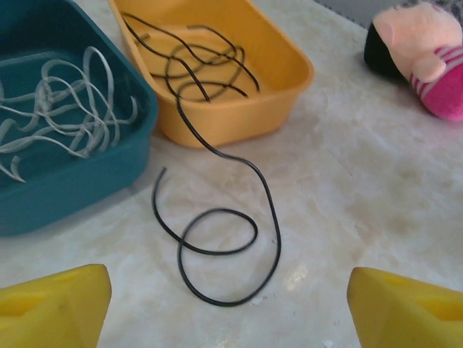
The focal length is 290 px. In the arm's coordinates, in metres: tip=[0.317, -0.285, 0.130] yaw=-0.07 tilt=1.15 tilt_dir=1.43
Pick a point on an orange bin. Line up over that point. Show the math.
Orange bin: at (232, 119)
Going straight down, the gripper lands at: (199, 342)
Gap right in the picture ≈ 0.012 m
Gap up in the picture ≈ 0.159 m
Picture right, in the arm's axes = (cos(yaw), sin(yaw)) = (cos(-0.07), sin(-0.07)) = (0.998, -0.070)
Picture up, in the arm's axes = (-sin(yaw), cos(yaw)) = (0.070, 0.998)
Move = gap right × picture right + gap up × picture up = 0.012 × (0.998, -0.070) + 0.159 × (0.070, 0.998) = (0.023, 0.158) m
Target = tip + move = (0.317, -0.285) + (0.023, 0.158) = (0.340, -0.127) m
Length of the move = √(0.023² + 0.158²) = 0.160 m
Already lined up (within 0.02 m)? 0.160 ≥ 0.02, so no
